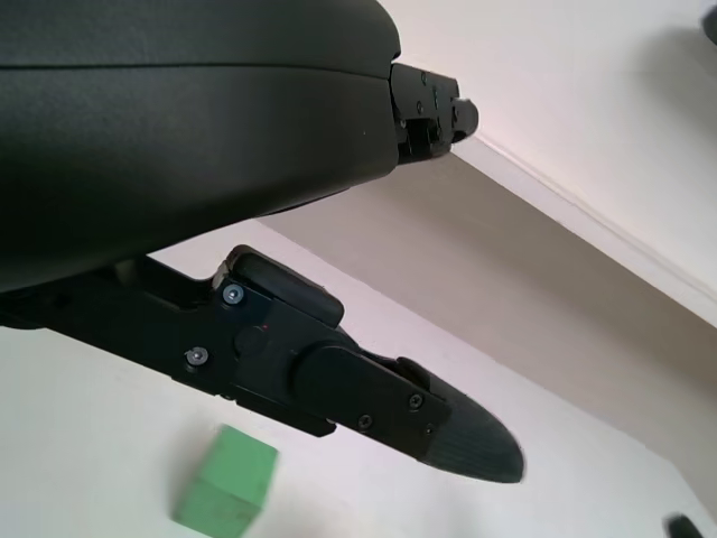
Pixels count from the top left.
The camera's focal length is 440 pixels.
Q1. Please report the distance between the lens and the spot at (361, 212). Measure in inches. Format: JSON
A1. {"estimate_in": 24.4}

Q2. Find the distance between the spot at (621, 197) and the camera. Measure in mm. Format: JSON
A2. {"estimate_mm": 570}

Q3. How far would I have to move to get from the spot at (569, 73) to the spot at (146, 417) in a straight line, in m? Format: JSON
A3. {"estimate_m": 0.568}

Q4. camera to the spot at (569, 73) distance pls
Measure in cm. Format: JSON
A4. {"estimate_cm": 51.9}

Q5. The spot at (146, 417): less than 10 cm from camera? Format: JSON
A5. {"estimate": false}

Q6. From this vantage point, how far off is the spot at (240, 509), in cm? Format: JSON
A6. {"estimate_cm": 26.3}

